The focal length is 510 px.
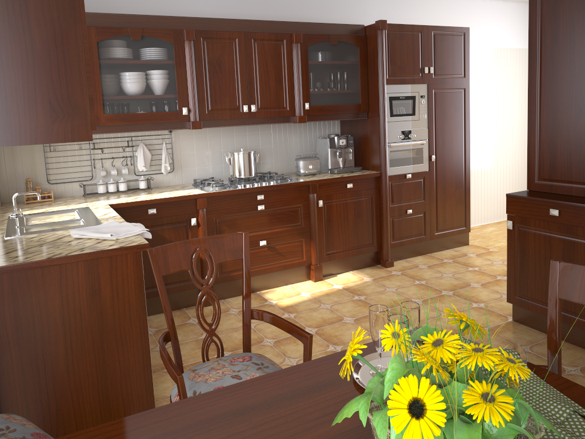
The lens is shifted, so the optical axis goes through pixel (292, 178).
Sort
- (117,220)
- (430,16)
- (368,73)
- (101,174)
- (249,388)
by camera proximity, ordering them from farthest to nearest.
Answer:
(430,16)
(368,73)
(101,174)
(117,220)
(249,388)

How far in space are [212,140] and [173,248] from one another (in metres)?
2.63

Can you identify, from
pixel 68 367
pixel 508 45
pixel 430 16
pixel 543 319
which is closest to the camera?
pixel 68 367

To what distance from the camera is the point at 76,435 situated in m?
0.93

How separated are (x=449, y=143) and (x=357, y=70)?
1.13m

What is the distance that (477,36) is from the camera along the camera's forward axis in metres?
5.41

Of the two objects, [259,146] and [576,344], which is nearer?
[576,344]

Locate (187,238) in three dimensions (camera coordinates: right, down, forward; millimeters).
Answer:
(-732, 416, 3526)

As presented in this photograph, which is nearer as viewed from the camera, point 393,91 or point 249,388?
point 249,388

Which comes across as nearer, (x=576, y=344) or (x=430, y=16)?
(x=576, y=344)

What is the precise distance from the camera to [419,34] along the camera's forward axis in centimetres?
430

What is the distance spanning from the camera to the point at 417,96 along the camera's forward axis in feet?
14.3

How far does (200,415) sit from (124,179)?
3106 mm

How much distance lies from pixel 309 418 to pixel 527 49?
5.85 m

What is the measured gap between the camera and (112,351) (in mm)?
2115

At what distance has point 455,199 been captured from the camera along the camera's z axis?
4.68 meters

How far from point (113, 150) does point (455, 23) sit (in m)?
3.65

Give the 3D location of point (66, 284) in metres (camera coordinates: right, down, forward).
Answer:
(-0.90, 0.42, 2.01)

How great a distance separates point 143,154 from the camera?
381cm

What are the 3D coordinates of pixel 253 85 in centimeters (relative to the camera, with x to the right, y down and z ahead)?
(-29, -70, 377)

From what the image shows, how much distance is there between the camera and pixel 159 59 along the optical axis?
344 cm

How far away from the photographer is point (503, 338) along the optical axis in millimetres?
2872

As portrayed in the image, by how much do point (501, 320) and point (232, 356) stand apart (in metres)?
2.17
